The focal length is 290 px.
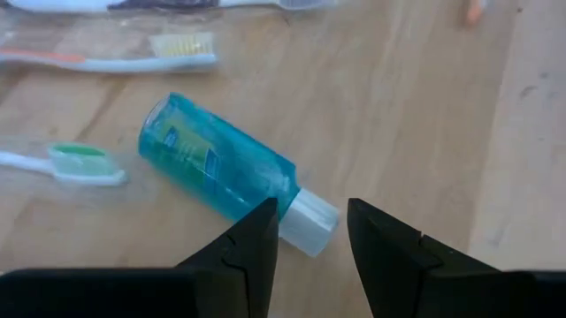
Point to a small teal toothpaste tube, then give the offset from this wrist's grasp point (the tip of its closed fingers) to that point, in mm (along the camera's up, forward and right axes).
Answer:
(213, 168), offset (16, 9, -40)

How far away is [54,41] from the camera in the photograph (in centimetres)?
15.1

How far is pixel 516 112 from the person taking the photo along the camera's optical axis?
0.508 feet

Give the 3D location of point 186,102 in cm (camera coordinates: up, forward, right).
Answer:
(2.7, 12.8, -4.4)

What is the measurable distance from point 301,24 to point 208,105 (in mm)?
73

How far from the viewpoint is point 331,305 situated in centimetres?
12.0

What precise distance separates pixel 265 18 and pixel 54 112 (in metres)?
0.121

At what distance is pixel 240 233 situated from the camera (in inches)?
2.92

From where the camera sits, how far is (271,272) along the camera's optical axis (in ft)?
0.291

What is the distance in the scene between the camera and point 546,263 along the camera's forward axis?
0.130m

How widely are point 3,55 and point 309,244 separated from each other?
0.590ft

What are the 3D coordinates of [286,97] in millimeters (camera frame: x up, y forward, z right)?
(33, 150, 2)

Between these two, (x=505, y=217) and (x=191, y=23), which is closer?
(x=505, y=217)

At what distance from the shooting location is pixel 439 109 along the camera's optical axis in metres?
0.153

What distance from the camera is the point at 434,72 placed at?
0.525ft

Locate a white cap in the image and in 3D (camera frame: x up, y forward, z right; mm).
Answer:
(311, 222), at (-24, 113, 11)

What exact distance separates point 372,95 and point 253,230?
109 millimetres

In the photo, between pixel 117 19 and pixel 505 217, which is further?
pixel 117 19
